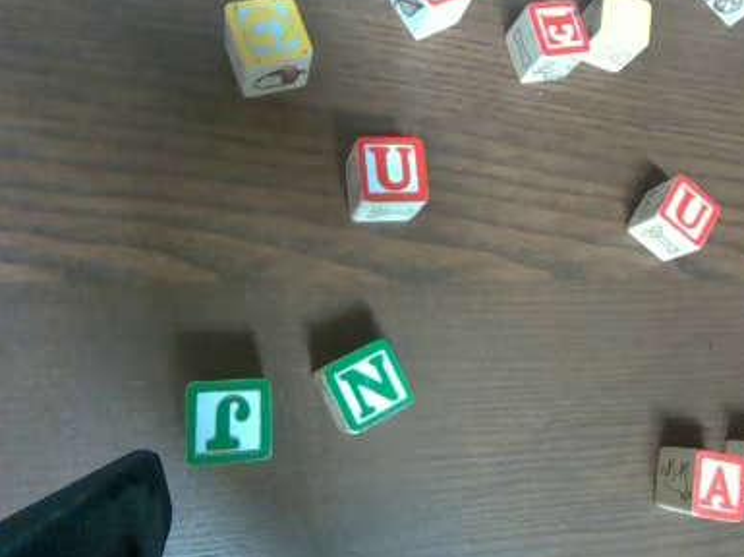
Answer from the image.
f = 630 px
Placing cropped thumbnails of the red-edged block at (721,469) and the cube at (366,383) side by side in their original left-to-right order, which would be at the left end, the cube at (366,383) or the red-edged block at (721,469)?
The cube.

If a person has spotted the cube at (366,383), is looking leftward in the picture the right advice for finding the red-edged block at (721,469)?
No.

